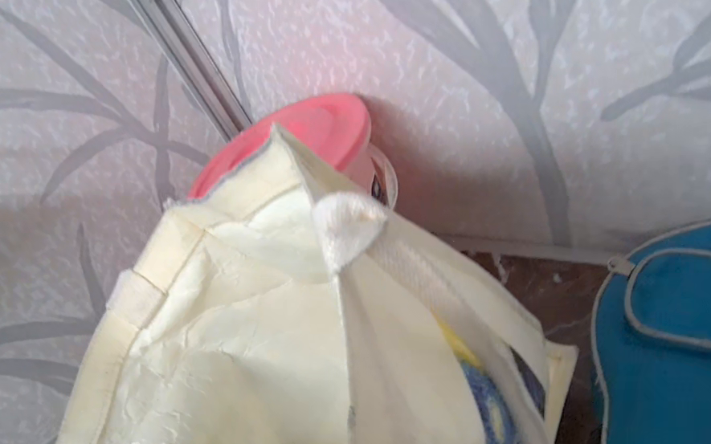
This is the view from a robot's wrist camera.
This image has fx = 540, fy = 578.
From where the picture was taken, the surface at (410, 232) is about 24 centimeters away.
The surface at (631, 22) sits 42 centimeters from the camera.
From the viewpoint of this photo, the surface at (471, 94) is 53 centimeters away.
In camera coordinates, the surface at (615, 431) has a depth of 37 centimeters.
The real-world distance between the surface at (615, 431) and the surface at (504, 160) is approximately 27 centimeters.
